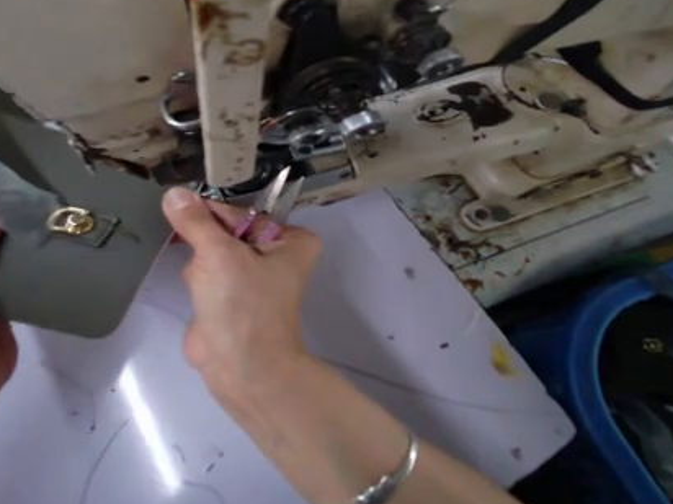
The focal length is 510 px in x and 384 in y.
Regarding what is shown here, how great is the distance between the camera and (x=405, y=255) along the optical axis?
0.438 metres

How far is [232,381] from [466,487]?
0.411 ft

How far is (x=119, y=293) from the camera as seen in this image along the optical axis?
0.267 meters

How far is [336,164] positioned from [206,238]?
0.330 ft

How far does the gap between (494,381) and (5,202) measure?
0.360m

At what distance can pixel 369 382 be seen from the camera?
0.422 m

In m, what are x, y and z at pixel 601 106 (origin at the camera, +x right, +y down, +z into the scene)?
(0.175, -0.124, 0.316)

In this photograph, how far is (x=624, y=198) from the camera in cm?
49.5

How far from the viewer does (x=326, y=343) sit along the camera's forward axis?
0.418 m

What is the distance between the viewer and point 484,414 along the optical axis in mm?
426

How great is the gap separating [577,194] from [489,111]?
0.198 m

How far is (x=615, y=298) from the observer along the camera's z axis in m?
0.444

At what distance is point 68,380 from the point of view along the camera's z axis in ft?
1.291

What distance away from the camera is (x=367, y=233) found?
1.432ft

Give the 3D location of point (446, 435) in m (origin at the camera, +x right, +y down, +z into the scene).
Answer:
(0.075, 0.158, 0.418)

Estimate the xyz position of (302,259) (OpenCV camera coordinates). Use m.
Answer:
(-0.017, 0.004, 0.273)
